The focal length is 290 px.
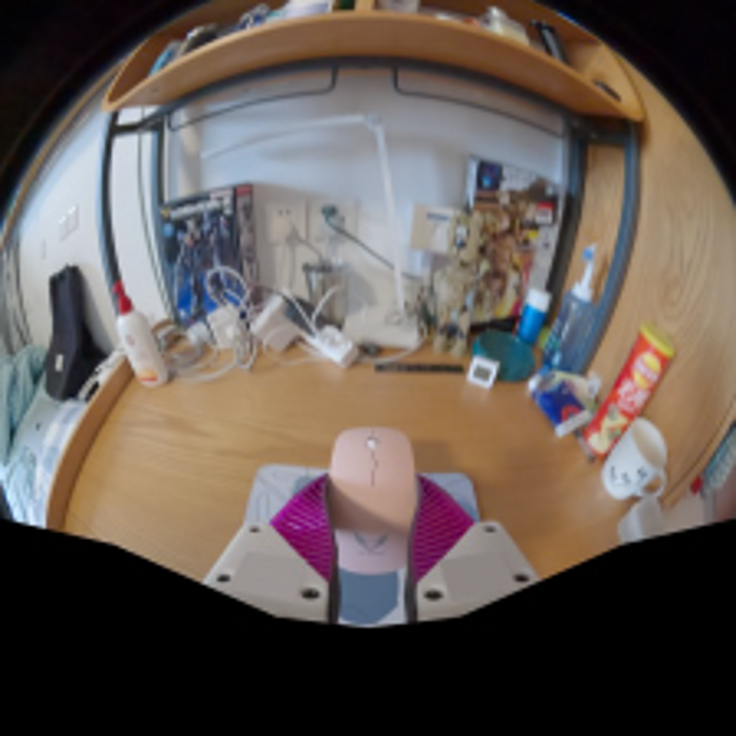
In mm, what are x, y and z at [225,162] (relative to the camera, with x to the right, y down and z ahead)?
(-298, -424, 420)

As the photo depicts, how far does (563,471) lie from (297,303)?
49.1 cm

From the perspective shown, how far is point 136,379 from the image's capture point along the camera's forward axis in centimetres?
44.3

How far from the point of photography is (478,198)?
411mm

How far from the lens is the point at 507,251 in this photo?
18.38 inches

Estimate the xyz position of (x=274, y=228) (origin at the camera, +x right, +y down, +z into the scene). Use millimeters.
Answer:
(-193, -284, 518)

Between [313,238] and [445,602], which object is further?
[313,238]

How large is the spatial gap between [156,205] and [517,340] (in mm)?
824

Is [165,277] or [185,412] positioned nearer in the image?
[185,412]

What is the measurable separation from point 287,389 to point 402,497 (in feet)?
1.147

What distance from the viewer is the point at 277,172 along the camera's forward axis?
448 millimetres

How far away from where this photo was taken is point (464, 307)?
49.9cm

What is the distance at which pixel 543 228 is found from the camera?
427 millimetres

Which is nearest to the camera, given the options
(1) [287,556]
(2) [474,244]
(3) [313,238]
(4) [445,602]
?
(4) [445,602]

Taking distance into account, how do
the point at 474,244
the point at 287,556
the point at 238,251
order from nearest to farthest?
the point at 287,556
the point at 474,244
the point at 238,251

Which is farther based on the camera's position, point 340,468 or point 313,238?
point 313,238

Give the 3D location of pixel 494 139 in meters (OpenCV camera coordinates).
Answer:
(0.249, -0.451, 0.386)

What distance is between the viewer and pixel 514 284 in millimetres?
511

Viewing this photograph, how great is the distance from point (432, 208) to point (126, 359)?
0.674 metres

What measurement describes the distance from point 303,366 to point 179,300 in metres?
0.350

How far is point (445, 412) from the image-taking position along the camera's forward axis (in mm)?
417

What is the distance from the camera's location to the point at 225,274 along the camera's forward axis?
1.647 feet

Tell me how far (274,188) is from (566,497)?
0.723 metres
